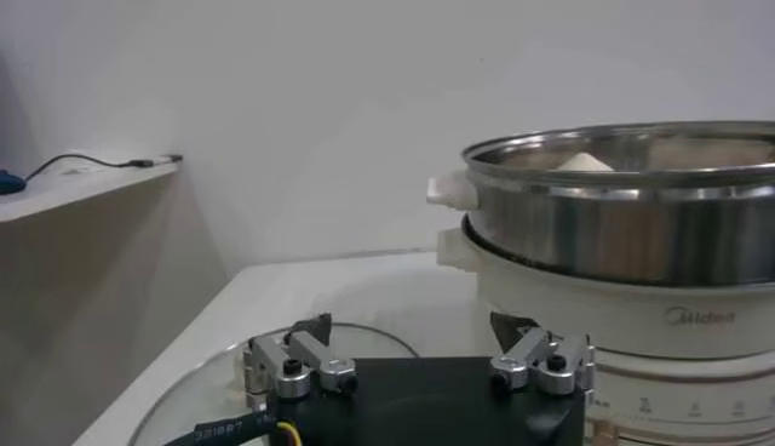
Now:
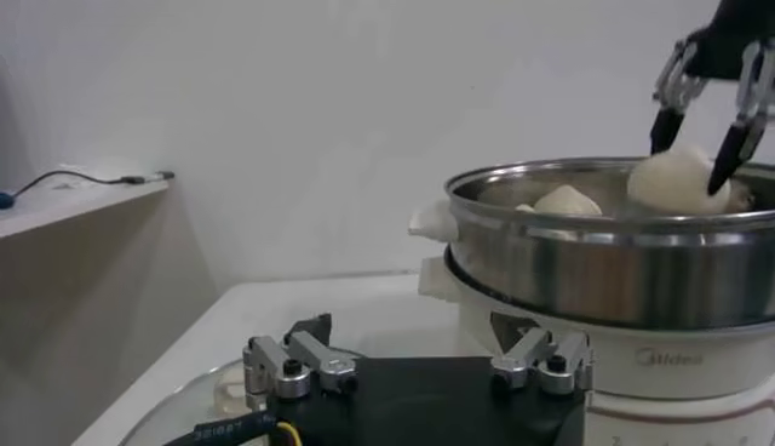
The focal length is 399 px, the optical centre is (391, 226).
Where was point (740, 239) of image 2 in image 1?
[772, 190]
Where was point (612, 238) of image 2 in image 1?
[637, 194]
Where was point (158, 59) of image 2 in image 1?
[161, 40]
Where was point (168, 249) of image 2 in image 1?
[179, 232]
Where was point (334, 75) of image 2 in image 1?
[341, 51]
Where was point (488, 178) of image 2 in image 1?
[504, 148]
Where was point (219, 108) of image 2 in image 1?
[225, 88]
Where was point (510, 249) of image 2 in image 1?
[531, 211]
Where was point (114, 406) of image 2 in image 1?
[133, 384]
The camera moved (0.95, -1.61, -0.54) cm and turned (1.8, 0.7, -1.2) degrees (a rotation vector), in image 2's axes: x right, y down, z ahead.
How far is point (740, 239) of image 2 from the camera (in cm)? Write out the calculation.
In image 1: (772, 190)
Lens distortion: small
Without the rotation = (772, 190) rotated by (-1.8, -0.7, 1.2) degrees = (763, 211)
Parallax in y = 211 - 239 = -28 px
Pixels from centre = 211 - 226 = -15 px
Depth = (focal length × move down - pixels from centre × move ahead) / parallax = (399 × (-1.61) - (-15) × (-0.54)) / (-28) = (-642.39 - 8.1) / (-28) = -650.49 / (-28) = 23.2 cm
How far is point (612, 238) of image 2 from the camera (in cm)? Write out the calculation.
In image 1: (637, 194)
Lens distortion: small
Without the rotation = (637, 194) rotated by (-1.8, -0.7, 1.2) degrees = (630, 212)
Parallax in y = 212 - 238 = -26 px
Pixels from centre = 212 - 226 = -14 px
Depth = (focal length × move down - pixels from centre × move ahead) / parallax = (399 × (-1.61) - (-14) × (-0.54)) / (-26) = (-642.39 - 7.56) / (-26) = -649.95 / (-26) = 25.0 cm
